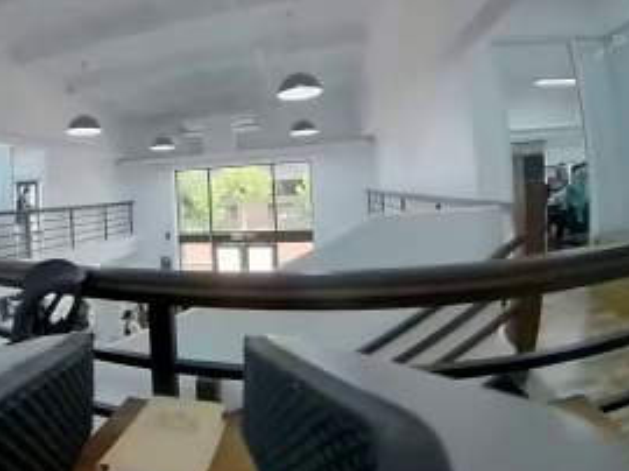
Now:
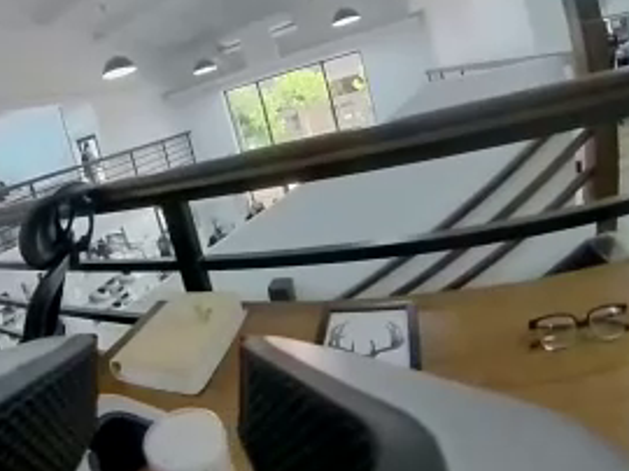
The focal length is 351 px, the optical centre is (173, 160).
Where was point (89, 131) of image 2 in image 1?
[33, 177]
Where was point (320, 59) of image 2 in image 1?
[271, 161]
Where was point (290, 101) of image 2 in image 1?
[232, 191]
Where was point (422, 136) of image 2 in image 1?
[403, 289]
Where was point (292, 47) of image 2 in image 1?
[249, 145]
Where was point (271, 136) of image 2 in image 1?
[210, 222]
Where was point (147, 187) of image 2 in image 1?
[133, 283]
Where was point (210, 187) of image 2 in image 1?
[193, 298]
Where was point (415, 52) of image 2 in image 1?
[360, 171]
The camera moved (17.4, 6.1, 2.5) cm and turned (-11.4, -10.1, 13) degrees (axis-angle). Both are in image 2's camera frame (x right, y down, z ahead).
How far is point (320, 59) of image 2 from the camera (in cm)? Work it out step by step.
In image 1: (271, 161)
Lens distortion: too large to triangulate
Depth by eye ≈ 579.9 cm
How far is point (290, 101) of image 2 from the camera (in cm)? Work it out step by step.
In image 1: (232, 191)
Lens distortion: small
With the camera's turn undone = (232, 191) rotated by (11.4, 10.1, -13) degrees = (296, 99)
Shift in x = 296 − 290 = 6 px, too small to triangulate
Depth by eye ≈ 602.5 cm
